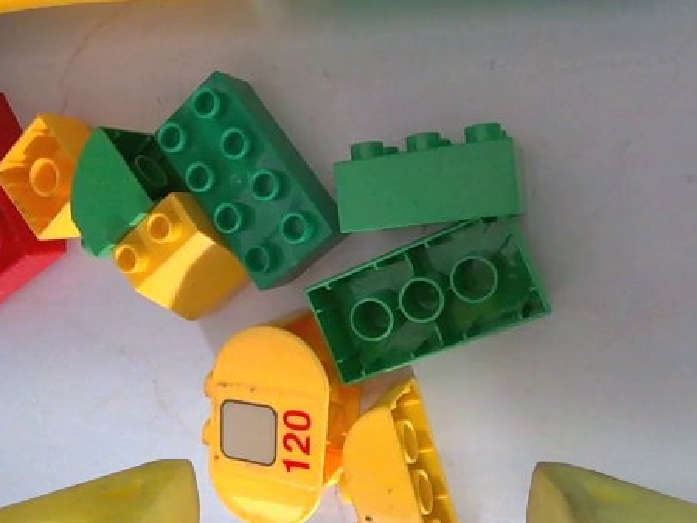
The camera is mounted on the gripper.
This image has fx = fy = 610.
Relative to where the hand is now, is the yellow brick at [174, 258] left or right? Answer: Left
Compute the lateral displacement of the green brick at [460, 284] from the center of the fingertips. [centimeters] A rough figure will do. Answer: 3 cm right
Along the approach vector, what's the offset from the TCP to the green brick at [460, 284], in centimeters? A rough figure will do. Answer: 8 cm
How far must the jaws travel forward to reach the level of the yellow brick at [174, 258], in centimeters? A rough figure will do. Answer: 10 cm
